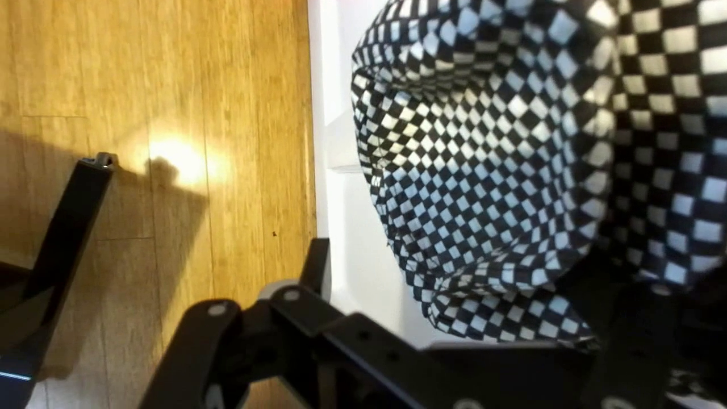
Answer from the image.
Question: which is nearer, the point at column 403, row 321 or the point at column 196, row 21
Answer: point at column 403, row 321

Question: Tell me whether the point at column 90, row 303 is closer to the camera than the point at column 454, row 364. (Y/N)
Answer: N.

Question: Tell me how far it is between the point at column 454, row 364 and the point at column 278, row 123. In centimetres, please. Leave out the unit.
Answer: 118.8

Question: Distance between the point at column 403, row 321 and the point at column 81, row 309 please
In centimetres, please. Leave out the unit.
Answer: 98.4

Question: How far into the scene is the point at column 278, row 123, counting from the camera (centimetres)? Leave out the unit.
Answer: 121.2

